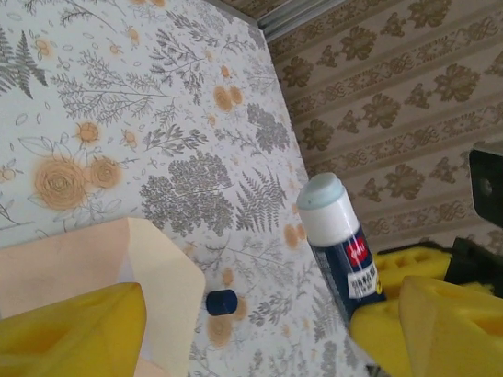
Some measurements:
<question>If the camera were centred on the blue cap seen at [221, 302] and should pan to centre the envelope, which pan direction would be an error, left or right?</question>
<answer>right</answer>
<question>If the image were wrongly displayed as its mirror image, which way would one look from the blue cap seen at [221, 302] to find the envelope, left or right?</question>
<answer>right</answer>
